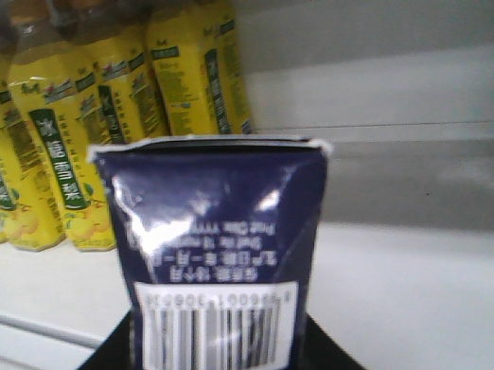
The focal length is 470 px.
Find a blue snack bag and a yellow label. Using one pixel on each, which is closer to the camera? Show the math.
Blue snack bag: pixel (215, 213), depth ≈ 7.1 cm
Yellow label: pixel (53, 89), depth ≈ 36.3 cm
Comparison: 7.1 < 36.3
Answer: blue snack bag
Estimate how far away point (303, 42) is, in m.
0.50
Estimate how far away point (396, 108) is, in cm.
49.4
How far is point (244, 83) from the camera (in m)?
0.55
